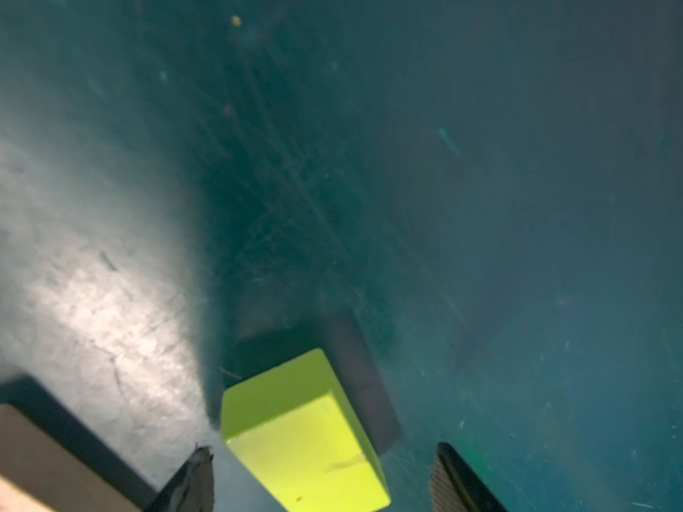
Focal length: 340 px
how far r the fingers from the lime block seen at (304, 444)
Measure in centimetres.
1.5 cm
